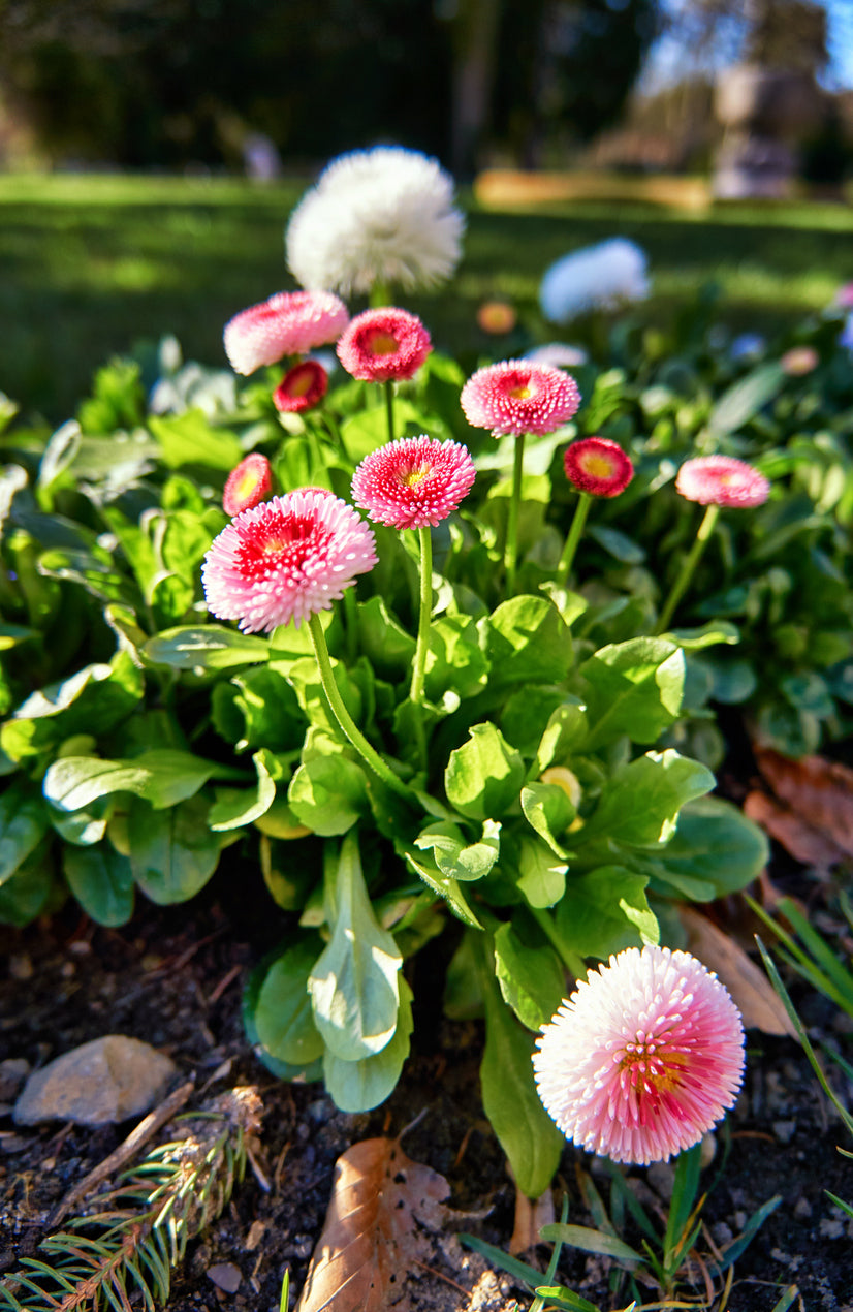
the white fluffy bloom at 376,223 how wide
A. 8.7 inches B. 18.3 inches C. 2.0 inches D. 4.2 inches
C.
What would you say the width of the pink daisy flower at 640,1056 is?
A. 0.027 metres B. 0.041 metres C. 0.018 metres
B.
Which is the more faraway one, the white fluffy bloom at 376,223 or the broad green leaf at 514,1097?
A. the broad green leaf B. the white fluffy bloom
B.
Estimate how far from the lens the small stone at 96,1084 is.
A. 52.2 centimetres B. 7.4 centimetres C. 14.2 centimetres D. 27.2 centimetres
D.
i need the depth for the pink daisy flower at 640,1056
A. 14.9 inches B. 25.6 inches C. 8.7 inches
C.
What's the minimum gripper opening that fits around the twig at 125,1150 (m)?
0.004 metres
